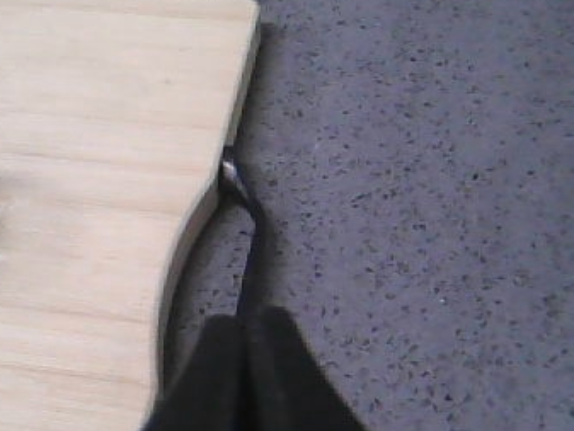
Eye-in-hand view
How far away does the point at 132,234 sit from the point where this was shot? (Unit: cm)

Looks like 26.9 cm.

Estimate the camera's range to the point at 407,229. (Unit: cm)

That's 29.2 cm.

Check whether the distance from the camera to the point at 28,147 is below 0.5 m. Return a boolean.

true

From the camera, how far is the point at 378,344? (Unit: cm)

Depth: 26.5 cm.

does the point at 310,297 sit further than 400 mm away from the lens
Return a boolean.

false

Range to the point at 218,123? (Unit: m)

Roughly 0.299 m from the viewpoint.

